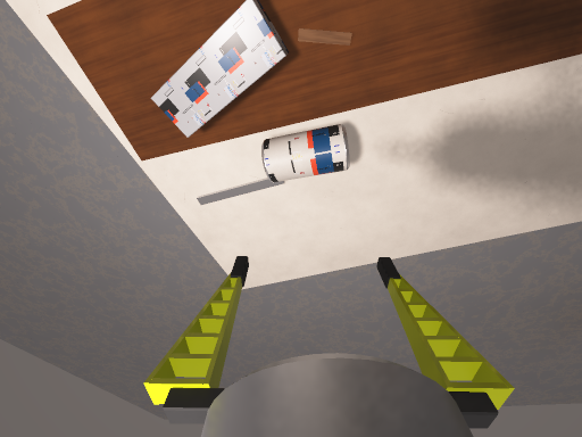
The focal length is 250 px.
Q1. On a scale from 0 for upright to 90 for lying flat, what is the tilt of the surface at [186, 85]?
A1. About 90°

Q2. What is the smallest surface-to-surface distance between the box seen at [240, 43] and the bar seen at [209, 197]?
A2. About 0.113 m

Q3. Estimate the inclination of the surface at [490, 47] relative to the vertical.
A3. About 90°

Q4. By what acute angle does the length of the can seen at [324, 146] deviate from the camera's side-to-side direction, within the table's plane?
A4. About 13°

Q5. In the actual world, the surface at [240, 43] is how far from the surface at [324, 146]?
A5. About 0.155 m

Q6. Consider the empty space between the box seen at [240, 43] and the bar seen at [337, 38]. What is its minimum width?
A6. About 0.016 m

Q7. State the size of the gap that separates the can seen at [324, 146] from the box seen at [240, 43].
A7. About 0.067 m

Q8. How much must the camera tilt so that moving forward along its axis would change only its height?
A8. About 38°

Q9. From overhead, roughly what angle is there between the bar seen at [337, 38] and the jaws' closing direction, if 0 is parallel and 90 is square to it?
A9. About 4°

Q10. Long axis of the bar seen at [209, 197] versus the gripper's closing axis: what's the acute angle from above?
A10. About 18°

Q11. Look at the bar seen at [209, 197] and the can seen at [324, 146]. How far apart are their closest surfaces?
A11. About 0.015 m

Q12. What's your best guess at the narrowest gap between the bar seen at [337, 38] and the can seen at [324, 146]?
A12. About 0.093 m

